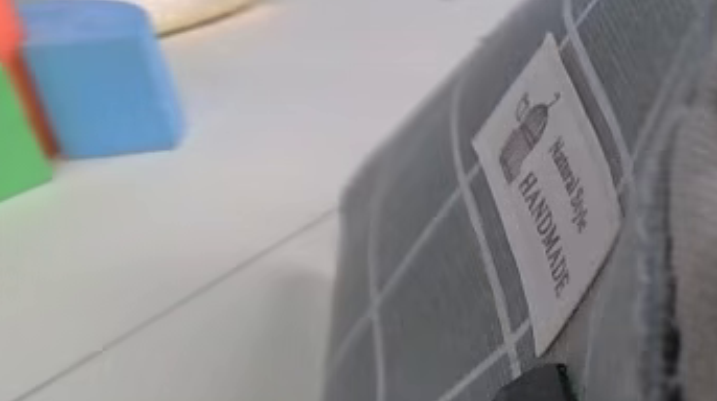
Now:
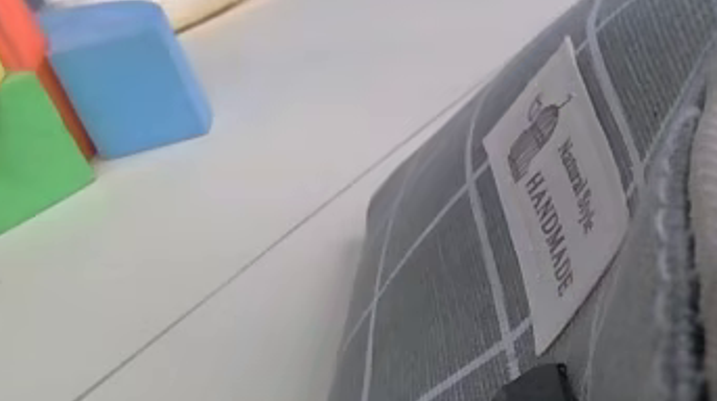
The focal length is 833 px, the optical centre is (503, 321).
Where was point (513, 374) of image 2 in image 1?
moved
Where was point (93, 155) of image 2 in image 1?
[53, 154]
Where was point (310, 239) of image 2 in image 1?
[258, 277]
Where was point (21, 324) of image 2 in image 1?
out of view
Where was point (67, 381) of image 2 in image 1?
out of view
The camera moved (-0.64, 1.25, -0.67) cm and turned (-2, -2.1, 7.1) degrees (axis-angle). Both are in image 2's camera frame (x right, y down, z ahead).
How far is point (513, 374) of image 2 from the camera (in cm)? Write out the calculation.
Same point in image 1: it moved, so can't triangulate
Estimated depth ≈ 11.7 cm
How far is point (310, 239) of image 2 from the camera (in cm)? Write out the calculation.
Same point in image 1: (258, 277)
Lens distortion: small
Without the rotation = (258, 277) rotated by (2, 2.1, -7.1) degrees = (285, 277)
Shift in y = 277 - 239 = 38 px
Pixels from centre = 277 - 321 = -44 px
Depth = (focal length · move down - pixels from centre · move ahead) / shift = (833 · 1.25 - (-44) · (-0.67)) / 38 = (1041.25 - 29.48) / 38 = 1011.77 / 38 = 26.6 cm
